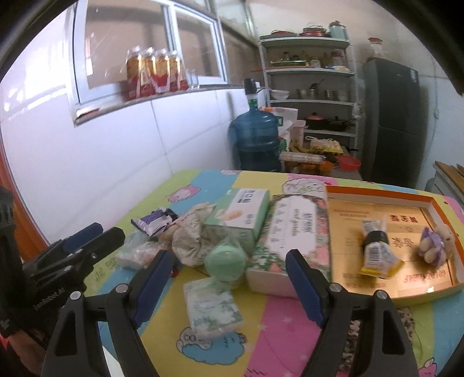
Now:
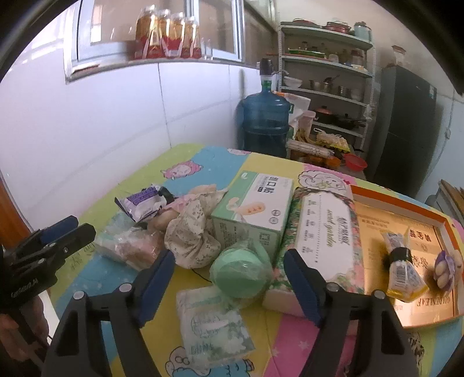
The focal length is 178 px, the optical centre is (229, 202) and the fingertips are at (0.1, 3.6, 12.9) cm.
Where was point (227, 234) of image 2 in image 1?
[217, 236]
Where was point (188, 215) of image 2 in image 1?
[187, 225]
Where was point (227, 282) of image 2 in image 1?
[215, 268]
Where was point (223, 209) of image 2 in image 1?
[212, 218]
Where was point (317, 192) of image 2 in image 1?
[289, 196]
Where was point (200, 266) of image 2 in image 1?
[200, 263]
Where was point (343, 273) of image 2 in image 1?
[305, 254]
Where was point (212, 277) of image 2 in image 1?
[207, 268]
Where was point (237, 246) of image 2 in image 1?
[222, 242]
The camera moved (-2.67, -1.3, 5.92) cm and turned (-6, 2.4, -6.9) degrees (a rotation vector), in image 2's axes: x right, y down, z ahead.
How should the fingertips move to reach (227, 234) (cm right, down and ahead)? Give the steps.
In image 1: (217, 236)
Lens distortion: small
Corrected for the turn = (217, 236) rotated by (6, -2.4, 6.9) degrees = (207, 215)
Disparity in x = 207 - 227 = -20 px
Pixels from centre = 207 - 229 = -22 px
Depth = (focal length * move right - pixels from centre * move ahead) / disparity = (178 * (-2.67) - (-22) * 5.92) / (-20) = (-475.26 - (-130.24)) / (-20) = -345.02 / (-20) = 17.3 cm
Right of the camera = (x - centre x) * depth / focal length = (227 - 229) * 17.3 / 178 = -0.2 cm
Down from the camera = (y - centre y) * depth / focal length = (234 - 202) * 17.3 / 178 = 3.1 cm
From the fingertips = (right, down, depth) - fingertips = (-0.2, 3.1, 17.3) - (0.1, 3.6, 12.9) = (-0.3, -0.5, 4.4) cm
Would closing now pinch that exact spot? no
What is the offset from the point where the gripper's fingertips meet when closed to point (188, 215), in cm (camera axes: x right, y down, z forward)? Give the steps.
In image 1: (187, 225)
Lens distortion: small
Corrected for the turn = (187, 225) rotated by (6, -2.4, 6.9) degrees = (178, 201)
Disparity in y = 201 - 215 = -14 px
Pixels from centre = 201 - 202 = -1 px
Depth = (focal length * move down - pixels from centre * move ahead) / disparity = (178 * (-1.3) - (-1) * 5.92) / (-14) = (-231.4 - (-5.92)) / (-14) = -225.48 / (-14) = 16.1 cm
Right of the camera = (x - centre x) * depth / focal length = (188 - 229) * 16.1 / 178 = -3.7 cm
Down from the camera = (y - centre y) * depth / focal length = (215 - 202) * 16.1 / 178 = 1.2 cm
From the fingertips = (right, down, depth) - fingertips = (-3.7, 1.2, 16.1) - (0.1, 3.6, 12.9) = (-3.8, -2.4, 3.2) cm
Would closing now pinch that exact spot? no
